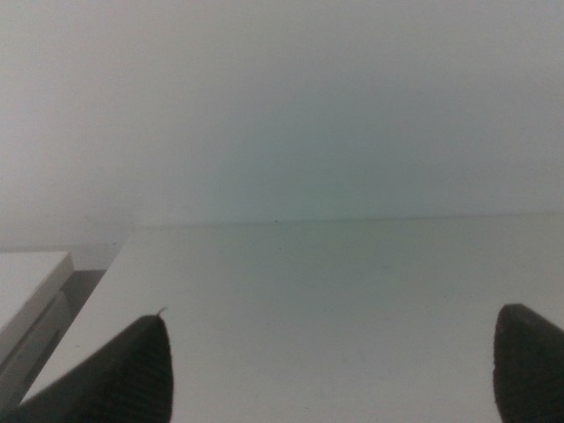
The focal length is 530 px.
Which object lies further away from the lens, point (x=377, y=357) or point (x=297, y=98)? point (x=297, y=98)
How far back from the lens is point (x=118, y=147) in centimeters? 63.9 cm
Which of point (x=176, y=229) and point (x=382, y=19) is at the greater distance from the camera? point (x=176, y=229)
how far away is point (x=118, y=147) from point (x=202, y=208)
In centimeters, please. 12.0 cm
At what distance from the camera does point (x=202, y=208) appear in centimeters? 66.6 cm
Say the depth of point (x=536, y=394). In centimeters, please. 9.6 cm
